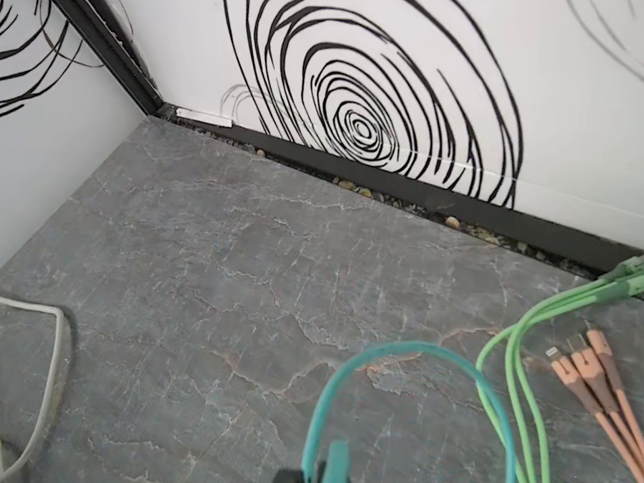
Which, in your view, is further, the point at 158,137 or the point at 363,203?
the point at 158,137

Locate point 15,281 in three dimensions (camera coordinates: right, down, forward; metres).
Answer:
(-0.381, 0.046, 0.549)

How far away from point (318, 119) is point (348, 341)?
8.98 inches

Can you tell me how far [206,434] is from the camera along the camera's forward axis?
0.327 m

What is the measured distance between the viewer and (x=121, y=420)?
0.364m

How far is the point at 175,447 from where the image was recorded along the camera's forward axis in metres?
0.331

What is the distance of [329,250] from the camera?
1.235ft

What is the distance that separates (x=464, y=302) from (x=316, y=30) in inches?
9.18

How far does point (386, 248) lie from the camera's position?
0.354 metres

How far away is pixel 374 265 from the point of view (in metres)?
0.350

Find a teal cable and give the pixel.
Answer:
[402, 348]

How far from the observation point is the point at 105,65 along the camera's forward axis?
2.163ft

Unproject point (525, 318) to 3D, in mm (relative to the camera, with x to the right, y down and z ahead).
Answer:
(117, 41, 266)

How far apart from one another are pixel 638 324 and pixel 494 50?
0.550ft

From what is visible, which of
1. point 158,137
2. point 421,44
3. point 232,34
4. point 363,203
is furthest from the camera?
point 158,137

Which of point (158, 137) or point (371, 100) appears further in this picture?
point (158, 137)

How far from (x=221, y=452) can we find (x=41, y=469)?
175 millimetres

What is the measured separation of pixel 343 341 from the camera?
325 millimetres
